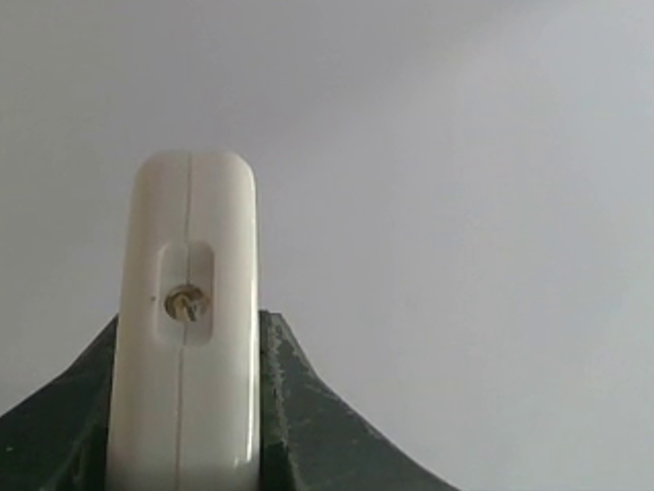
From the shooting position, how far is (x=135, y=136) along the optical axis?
2.449ft

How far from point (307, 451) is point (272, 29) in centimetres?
72.2

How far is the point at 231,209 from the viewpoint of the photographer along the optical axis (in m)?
0.10

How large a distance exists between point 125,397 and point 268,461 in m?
0.02

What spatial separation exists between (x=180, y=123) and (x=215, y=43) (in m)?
0.08

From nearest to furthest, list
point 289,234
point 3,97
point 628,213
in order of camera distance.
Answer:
point 3,97 < point 289,234 < point 628,213

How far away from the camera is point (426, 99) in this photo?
2.645 feet

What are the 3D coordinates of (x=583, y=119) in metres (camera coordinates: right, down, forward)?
(0.264, -0.132, 0.847)

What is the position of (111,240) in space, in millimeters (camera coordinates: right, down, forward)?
(-208, -5, 754)

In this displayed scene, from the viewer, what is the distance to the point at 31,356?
75.2cm

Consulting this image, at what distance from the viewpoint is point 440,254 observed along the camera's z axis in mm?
831

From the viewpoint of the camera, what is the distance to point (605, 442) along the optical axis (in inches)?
35.49

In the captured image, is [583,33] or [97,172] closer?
[97,172]

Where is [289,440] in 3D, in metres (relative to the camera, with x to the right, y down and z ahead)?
(-0.004, 0.021, 0.086)

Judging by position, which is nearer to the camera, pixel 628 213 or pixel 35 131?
pixel 35 131

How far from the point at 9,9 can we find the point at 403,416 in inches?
22.07

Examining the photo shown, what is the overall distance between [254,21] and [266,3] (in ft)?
0.07

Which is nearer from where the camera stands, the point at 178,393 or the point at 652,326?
the point at 178,393

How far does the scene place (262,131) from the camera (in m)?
0.77

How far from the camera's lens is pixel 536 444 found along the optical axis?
883 mm

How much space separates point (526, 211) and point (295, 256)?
0.25m

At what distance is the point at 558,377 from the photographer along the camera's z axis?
34.59 inches

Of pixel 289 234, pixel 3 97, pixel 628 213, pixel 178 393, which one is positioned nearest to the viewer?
pixel 178 393
